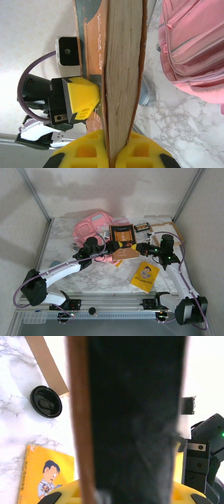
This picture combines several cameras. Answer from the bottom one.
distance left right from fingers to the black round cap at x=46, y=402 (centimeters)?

left 22.1 cm

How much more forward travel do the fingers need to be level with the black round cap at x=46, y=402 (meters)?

0.326 m

